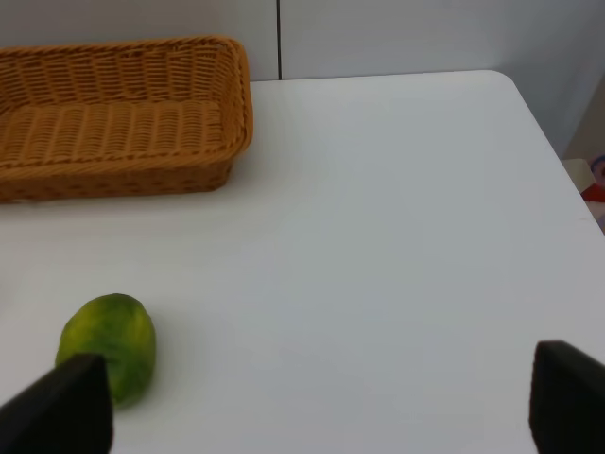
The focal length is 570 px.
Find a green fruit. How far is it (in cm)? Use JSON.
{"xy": [112, 326], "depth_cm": 37.6}
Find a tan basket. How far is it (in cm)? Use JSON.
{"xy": [139, 117], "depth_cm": 60.4}
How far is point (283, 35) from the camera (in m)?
0.64
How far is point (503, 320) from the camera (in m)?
0.44
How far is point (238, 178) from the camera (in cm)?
56.0
